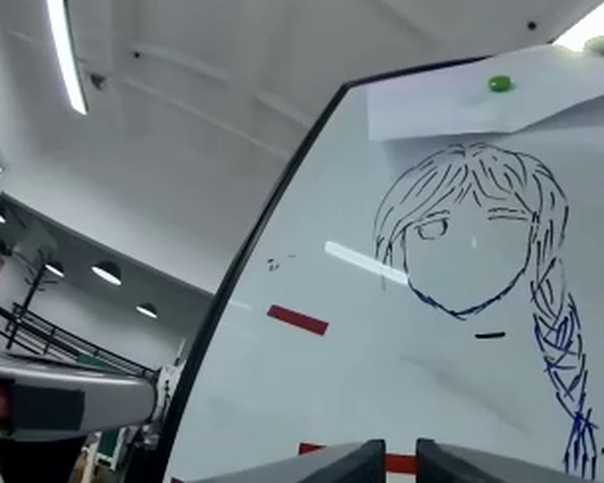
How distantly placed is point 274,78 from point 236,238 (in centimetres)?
189.3

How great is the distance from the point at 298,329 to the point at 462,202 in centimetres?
16.4

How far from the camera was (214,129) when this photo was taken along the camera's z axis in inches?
122.36

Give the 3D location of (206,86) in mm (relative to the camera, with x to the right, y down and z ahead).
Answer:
(-988, -1520, 2994)

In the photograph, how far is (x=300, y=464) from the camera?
0.079m

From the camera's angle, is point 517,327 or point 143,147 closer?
point 517,327

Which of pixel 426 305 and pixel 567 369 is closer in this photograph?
pixel 567 369

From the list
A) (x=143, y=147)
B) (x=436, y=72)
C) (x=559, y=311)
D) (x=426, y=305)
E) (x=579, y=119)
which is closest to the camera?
(x=559, y=311)

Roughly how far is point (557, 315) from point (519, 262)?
0.148ft

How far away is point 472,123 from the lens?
10.42 inches

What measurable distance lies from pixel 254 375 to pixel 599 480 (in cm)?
23.1

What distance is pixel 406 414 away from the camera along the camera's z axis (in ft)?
0.465

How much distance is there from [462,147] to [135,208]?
3691mm

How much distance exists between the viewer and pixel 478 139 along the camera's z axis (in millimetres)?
257

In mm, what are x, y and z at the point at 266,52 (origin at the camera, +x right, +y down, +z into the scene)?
(-385, -1636, 2571)

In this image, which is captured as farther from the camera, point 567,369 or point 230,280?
point 230,280

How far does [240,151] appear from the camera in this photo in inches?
128.92

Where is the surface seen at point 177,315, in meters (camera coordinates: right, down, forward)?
(-1.877, 1.030, 4.476)

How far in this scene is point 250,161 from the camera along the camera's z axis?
3.371 meters

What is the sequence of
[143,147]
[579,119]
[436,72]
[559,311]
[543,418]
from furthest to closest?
[143,147] → [436,72] → [579,119] → [559,311] → [543,418]

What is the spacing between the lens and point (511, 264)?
0.528 ft

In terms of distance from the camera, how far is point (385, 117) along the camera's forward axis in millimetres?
351

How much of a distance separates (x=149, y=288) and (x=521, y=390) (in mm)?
4541
